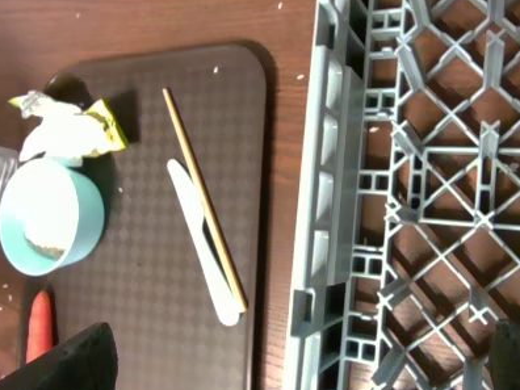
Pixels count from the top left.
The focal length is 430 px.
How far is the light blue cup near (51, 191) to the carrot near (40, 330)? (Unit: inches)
6.2
